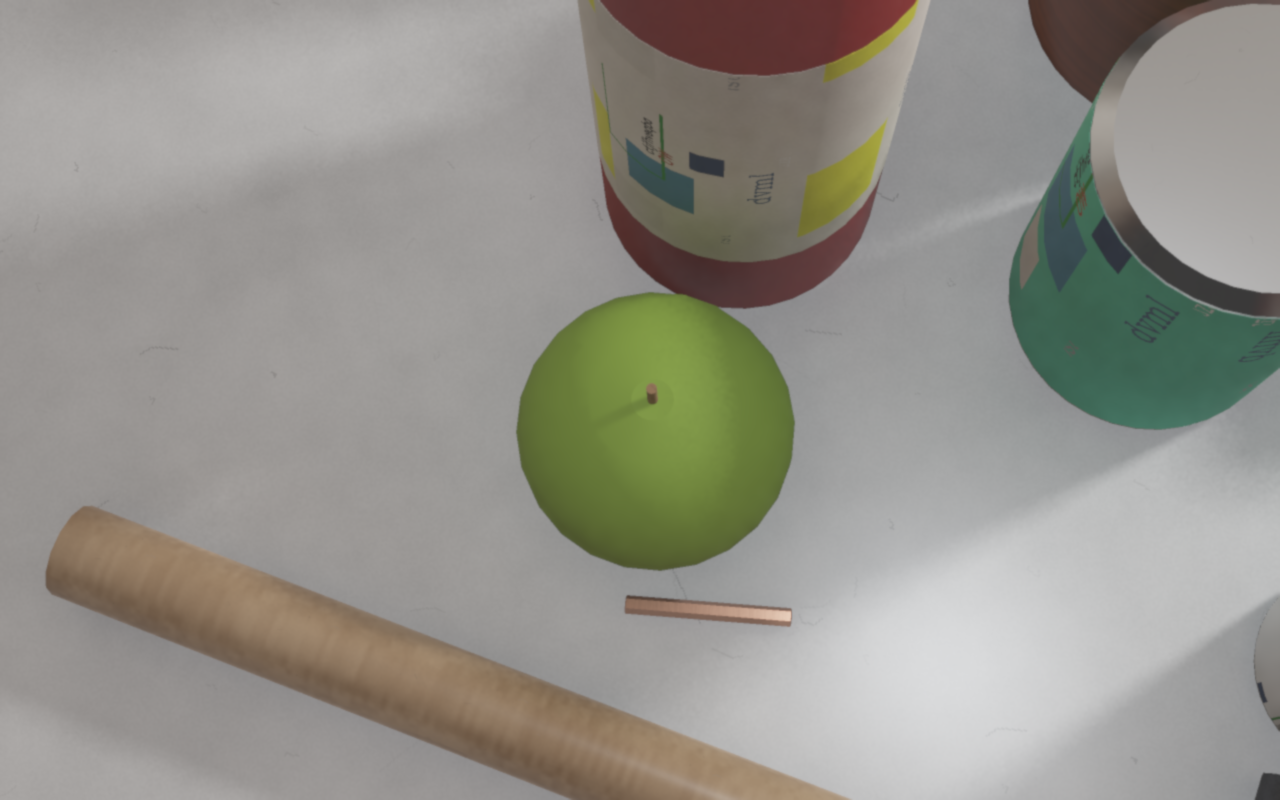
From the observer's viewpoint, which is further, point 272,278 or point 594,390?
point 272,278

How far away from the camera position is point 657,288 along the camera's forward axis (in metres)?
0.483

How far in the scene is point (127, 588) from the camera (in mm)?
442

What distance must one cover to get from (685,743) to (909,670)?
65 mm

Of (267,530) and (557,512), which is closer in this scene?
(557,512)

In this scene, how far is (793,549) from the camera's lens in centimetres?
46.4

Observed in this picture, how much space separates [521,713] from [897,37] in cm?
18.9

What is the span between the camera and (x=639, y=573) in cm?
46.3

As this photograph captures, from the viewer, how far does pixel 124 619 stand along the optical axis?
447 millimetres

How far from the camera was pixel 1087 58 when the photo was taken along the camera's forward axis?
18.70 inches

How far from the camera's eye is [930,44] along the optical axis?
49.8cm

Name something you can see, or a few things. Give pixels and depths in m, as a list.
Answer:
- can (1164, 228): 0.367 m

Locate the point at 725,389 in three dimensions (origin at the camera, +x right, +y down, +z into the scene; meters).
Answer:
(0.020, -0.002, 0.412)

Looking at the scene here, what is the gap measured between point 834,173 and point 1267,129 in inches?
3.67

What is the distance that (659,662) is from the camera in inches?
18.01

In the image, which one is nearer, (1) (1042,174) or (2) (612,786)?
(2) (612,786)

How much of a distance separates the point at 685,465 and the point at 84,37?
0.762 ft

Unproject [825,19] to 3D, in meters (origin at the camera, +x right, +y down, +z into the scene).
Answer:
(0.034, -0.069, 0.316)
